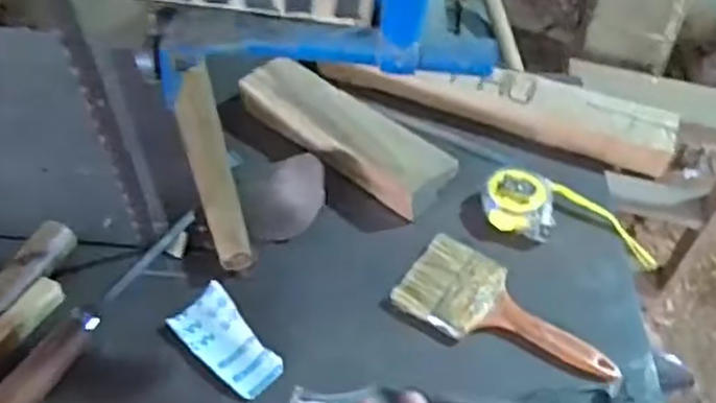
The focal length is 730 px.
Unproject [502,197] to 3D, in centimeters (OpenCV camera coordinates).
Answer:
(13.7, -0.3, 69.6)

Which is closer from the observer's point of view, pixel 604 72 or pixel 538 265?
pixel 538 265

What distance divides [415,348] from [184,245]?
0.742 feet

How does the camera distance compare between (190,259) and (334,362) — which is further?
(190,259)

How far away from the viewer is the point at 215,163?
70.0cm

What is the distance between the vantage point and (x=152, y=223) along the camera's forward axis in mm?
652

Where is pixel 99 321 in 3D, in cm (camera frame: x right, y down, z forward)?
(-20.6, 9.5, 58.3)

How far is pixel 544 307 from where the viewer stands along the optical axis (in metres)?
0.660

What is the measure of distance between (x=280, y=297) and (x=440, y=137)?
10.33 inches

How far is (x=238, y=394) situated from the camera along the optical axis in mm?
567

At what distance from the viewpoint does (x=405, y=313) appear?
619 millimetres

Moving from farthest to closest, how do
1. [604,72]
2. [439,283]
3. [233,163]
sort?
[604,72] > [233,163] > [439,283]

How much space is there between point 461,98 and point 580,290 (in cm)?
25.7

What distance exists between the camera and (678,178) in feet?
5.275

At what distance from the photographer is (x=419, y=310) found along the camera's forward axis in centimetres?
62.1

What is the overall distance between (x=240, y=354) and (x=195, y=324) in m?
0.047

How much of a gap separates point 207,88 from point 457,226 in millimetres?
289

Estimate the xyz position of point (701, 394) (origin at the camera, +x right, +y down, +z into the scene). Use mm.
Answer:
(672, 376, 1431)

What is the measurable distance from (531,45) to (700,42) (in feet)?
3.048

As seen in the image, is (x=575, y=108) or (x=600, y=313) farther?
(x=575, y=108)

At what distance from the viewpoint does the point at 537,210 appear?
68.7 cm

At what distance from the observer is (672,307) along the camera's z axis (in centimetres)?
160.0

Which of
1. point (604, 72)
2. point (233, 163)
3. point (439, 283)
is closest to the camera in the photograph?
point (439, 283)
